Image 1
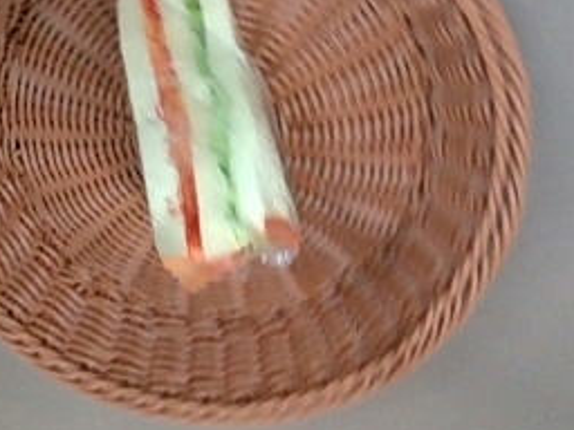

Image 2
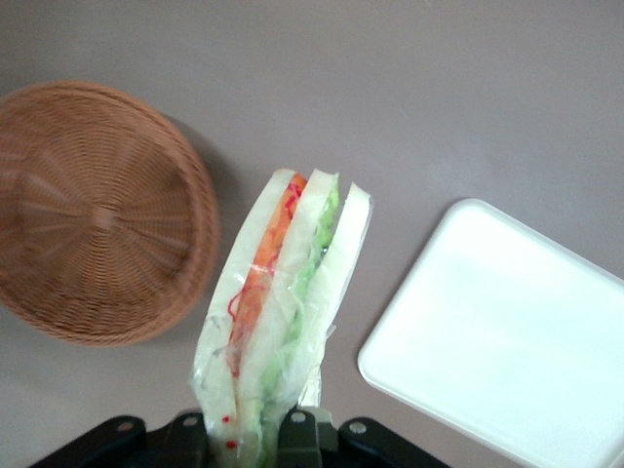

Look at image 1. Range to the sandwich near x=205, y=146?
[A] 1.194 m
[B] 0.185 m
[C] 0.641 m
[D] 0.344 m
[D]

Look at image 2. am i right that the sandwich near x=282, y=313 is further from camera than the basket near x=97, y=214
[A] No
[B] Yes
[A]

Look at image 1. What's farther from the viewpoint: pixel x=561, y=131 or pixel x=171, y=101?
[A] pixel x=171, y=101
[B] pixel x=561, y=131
[B]

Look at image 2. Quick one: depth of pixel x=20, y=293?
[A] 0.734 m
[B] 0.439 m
[B]

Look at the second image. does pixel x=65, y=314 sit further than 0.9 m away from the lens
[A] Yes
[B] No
[B]

